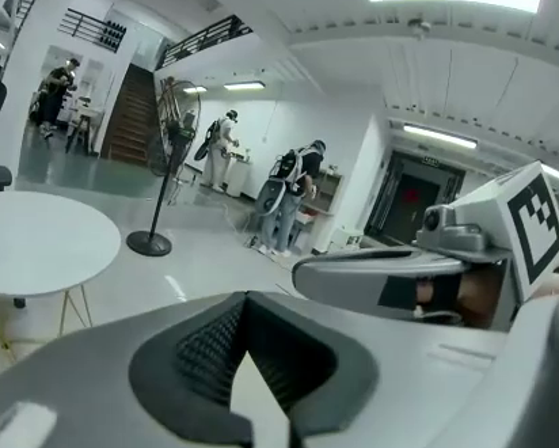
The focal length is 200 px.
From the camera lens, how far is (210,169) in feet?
11.886

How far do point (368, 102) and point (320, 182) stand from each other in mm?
1494

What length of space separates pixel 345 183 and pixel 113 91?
4.046m

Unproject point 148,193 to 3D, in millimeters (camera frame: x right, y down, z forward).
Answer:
(-1475, -316, 2005)

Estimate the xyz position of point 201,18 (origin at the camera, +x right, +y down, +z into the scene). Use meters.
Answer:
(-2.240, -6.368, 4.146)

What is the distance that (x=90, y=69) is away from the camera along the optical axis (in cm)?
325.7

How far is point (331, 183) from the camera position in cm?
306.0

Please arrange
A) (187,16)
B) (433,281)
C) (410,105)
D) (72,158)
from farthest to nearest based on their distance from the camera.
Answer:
(187,16)
(410,105)
(72,158)
(433,281)

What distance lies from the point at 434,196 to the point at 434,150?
5.218ft

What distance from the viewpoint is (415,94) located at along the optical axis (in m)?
2.516

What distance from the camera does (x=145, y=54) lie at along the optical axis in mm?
4802

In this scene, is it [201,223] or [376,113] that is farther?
[376,113]

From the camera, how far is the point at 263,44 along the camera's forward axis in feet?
8.060

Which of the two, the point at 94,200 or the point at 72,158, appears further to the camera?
the point at 72,158

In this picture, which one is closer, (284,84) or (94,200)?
(94,200)

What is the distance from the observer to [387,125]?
3689 mm

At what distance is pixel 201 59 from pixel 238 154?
2.317m

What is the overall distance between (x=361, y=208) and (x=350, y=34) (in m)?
3.191

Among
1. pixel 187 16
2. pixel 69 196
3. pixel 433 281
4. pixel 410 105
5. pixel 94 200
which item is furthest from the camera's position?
pixel 187 16

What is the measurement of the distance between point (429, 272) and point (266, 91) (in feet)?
15.333

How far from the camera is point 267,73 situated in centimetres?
344.1

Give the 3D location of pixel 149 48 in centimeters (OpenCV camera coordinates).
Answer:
(-452.4, -626.5, 478.1)

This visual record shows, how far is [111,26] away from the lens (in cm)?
329.7
